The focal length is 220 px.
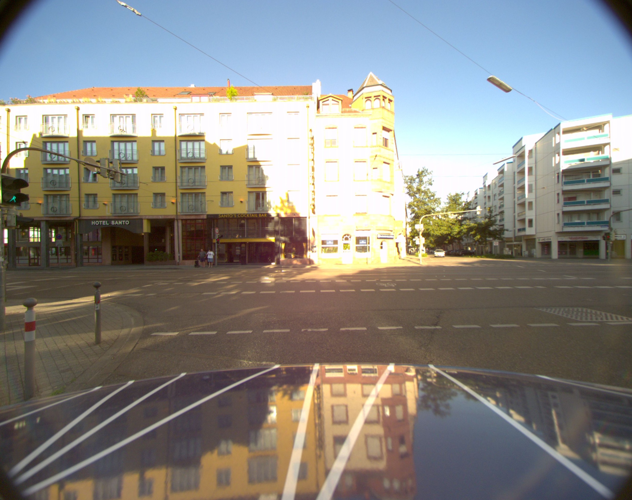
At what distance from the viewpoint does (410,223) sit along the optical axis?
168 feet

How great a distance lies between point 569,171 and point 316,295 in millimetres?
43288

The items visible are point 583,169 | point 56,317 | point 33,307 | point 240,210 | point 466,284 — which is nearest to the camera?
point 56,317

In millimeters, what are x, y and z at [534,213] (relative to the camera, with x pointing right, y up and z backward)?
(34623, 6224, -35327)

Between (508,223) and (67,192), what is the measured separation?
66.4 meters

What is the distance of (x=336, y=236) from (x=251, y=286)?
48.8ft

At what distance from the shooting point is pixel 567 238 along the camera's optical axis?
101 feet

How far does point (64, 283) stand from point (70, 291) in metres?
3.39

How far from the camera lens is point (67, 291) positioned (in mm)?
9598

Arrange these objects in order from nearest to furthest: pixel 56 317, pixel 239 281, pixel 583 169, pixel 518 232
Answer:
1. pixel 56 317
2. pixel 239 281
3. pixel 583 169
4. pixel 518 232

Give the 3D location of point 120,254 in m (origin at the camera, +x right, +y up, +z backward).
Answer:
(-24.10, -0.21, -27.13)

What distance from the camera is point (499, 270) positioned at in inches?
608

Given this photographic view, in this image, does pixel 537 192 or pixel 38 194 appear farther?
pixel 537 192

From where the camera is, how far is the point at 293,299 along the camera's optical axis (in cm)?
723

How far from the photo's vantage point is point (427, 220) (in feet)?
168

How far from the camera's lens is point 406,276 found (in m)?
12.9

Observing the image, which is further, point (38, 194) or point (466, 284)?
point (38, 194)

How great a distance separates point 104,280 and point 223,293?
9.84 metres

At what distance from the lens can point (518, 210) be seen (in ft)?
127

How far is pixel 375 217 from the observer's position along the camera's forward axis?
905 inches

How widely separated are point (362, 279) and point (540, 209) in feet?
131

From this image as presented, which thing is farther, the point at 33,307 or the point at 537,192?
the point at 537,192

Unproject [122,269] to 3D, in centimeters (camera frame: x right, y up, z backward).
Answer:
(-1851, -164, -2111)
